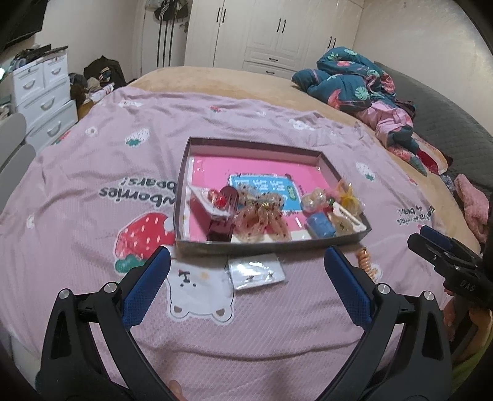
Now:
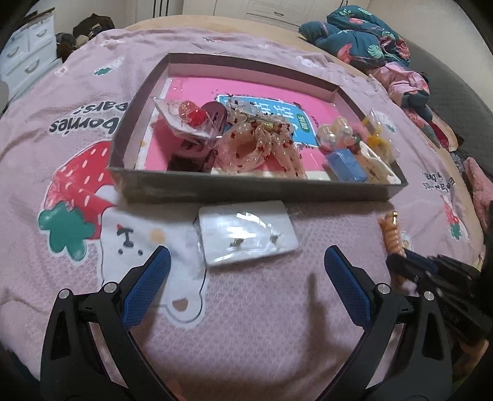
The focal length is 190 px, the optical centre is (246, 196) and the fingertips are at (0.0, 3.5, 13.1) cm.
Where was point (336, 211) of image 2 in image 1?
[312, 256]
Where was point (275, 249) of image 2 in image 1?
[271, 280]
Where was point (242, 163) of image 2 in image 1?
[250, 231]
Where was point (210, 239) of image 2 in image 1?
[235, 276]
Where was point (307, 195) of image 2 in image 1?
[291, 249]
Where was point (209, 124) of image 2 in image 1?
[228, 203]
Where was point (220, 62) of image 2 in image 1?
[229, 144]
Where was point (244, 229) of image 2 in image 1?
[253, 270]
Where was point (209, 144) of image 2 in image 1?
[230, 220]
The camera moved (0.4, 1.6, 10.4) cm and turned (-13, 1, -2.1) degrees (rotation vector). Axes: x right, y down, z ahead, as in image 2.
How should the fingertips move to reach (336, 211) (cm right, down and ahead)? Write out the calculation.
In image 1: (312, 256)
Lens distortion: small
With the camera's turn undone = (312, 256) rotated by (13, -1, 2.1) degrees = (304, 213)
Parallax in x = 304 − 336 = -32 px
Pixels from centre = 304 − 246 = 58 px
Depth = (focal length × move right − pixels from centre × move ahead) / parallax = (190 × 0.4 − 58 × 10.4) / (-32) = (76 − 603.2) / (-32) = -527.2 / (-32) = 16.5 cm
Right of the camera ≈ 8.6 cm
Down from the camera ≈ 1.4 cm
Offset = (right, down, depth) − fingertips = (8.6, 1.4, 16.5) − (0.0, 3.5, 13.1) = (8.6, -2.1, 3.4) cm
Between the fingers? no
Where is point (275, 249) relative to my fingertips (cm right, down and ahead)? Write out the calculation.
In image 1: (271, 280)
Lens distortion: too large to triangulate
Estimated depth ≈ 12.2 cm
Right of the camera = (x − centre x) × depth / focal length = (275 − 246) × 12.2 / 190 = 1.9 cm
Down from the camera = (y − centre y) × depth / focal length = (249 − 196) × 12.2 / 190 = 3.4 cm
Offset = (right, down, depth) − fingertips = (1.9, 3.4, 12.2) − (0.0, 3.5, 13.1) = (1.9, -0.1, -0.9) cm
Between the fingers? yes
